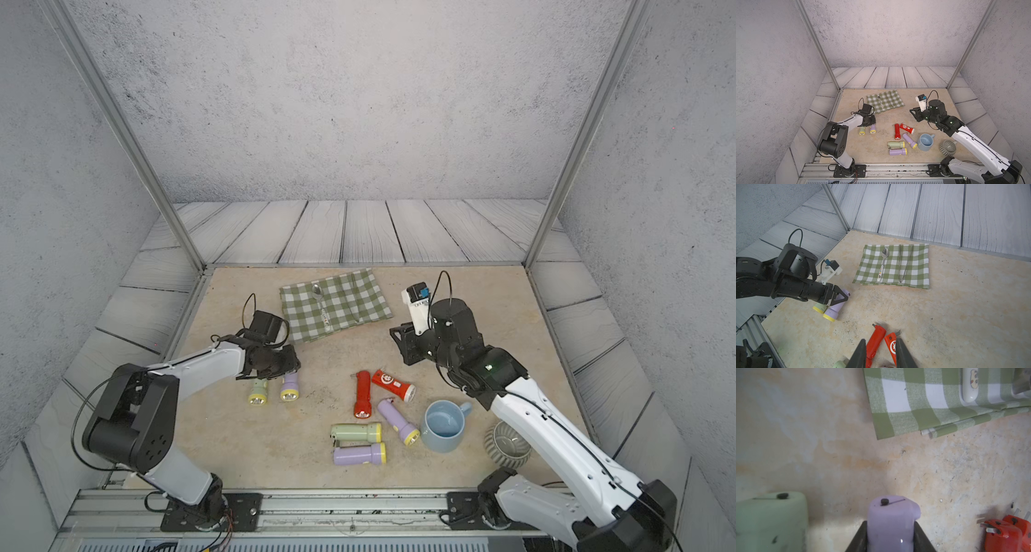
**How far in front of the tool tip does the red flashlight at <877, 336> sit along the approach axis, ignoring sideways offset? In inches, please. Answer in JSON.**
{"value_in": 5.9}

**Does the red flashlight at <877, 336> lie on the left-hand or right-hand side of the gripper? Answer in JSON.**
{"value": "left"}

